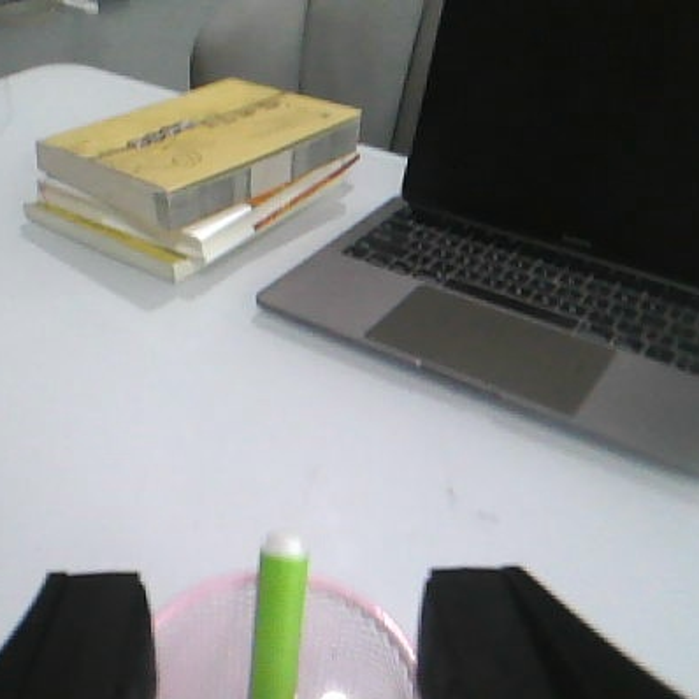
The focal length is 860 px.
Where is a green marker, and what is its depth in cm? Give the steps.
Pixel: (283, 566)
Endpoints: (252, 676), (296, 680)
Apparent span = √((296 − 252)² + (680 − 676)²) = 44 px
True span ≈ 1.2 cm
Distance = focal length × true span ÷ apparent span = 860 × 1.2 ÷ 44 = 23.5 cm
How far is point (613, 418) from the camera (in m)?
0.486
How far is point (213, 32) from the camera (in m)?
1.022
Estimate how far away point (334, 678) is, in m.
0.283
